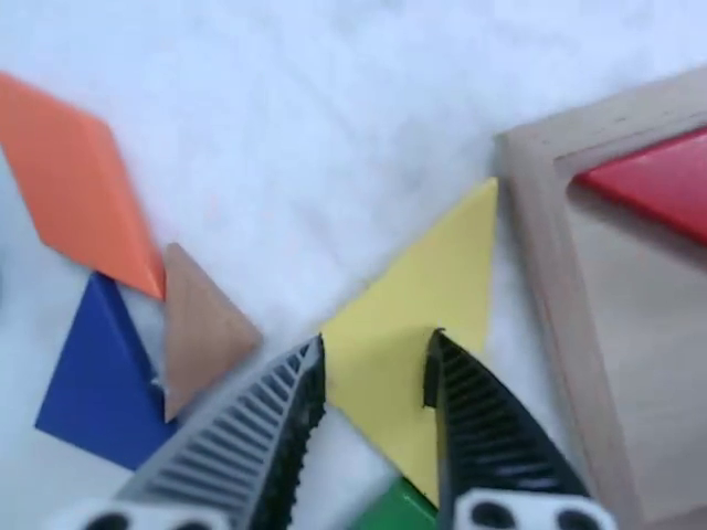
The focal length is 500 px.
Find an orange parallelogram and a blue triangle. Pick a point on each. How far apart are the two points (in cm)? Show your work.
Orange parallelogram: pixel (77, 182), depth: about 12.1 cm
Blue triangle: pixel (95, 387), depth: about 12.9 cm
Offset in the image plane: about 5.1 cm
Depth offset = 12.9 - 12.1 = 0.8 cm
Distance = sqrt(offset in the image plane^2 + depth offset^2) = sqrt(5.1^2 + 0.8^2) = 5.2 cm
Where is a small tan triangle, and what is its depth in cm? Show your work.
Position in the image: (200, 326)
Edges: (165, 331), (259, 331)
Span in pixels = 259 - 165 = 94 px
True span: about 2.4 cm
Depth = focal length * true span / span in pixels = 500 * 2.4 / 94 = 12.8 cm
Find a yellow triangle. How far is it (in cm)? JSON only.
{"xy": [436, 293], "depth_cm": 13.0}
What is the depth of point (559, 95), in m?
0.12
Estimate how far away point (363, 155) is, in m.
0.12
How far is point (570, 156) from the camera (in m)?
0.12
